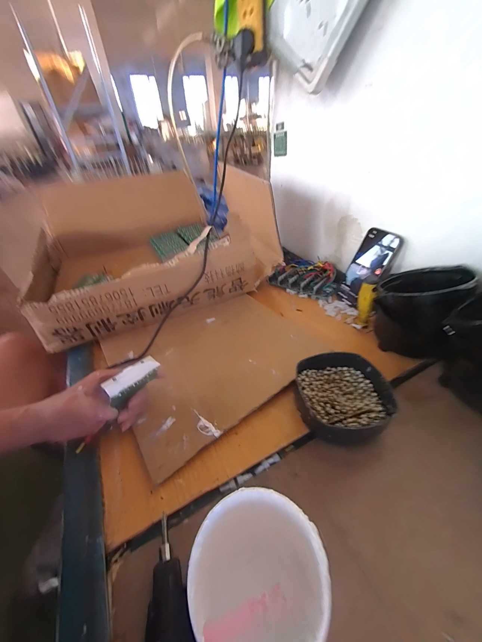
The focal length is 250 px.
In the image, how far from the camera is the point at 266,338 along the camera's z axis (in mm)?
469

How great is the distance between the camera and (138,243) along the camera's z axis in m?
0.758

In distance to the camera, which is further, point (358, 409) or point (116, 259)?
point (116, 259)

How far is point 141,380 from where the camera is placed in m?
0.337

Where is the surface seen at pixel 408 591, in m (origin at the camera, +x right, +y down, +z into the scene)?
(0.150, 0.242, 0.219)

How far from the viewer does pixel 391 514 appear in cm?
26.5

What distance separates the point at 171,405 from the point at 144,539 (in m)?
0.151

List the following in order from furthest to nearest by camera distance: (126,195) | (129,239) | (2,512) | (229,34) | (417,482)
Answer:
(126,195) > (129,239) > (229,34) > (2,512) > (417,482)

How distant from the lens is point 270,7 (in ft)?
1.556

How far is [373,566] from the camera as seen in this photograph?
0.761ft

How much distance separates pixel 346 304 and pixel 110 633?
1.906 ft

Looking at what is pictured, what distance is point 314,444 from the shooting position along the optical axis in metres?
0.329

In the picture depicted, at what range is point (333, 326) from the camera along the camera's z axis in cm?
50.7

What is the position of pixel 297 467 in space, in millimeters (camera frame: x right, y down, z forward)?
(72, 186, 313)

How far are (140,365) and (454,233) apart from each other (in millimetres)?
588

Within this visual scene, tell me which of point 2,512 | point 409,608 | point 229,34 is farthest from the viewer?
point 229,34

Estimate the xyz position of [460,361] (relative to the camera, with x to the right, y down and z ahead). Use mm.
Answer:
(297, 55, 331)

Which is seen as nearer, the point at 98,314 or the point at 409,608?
the point at 409,608

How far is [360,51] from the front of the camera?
43.8 cm

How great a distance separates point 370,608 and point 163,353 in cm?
40.7

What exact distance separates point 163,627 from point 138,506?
0.110 metres

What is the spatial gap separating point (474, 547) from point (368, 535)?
0.098 m
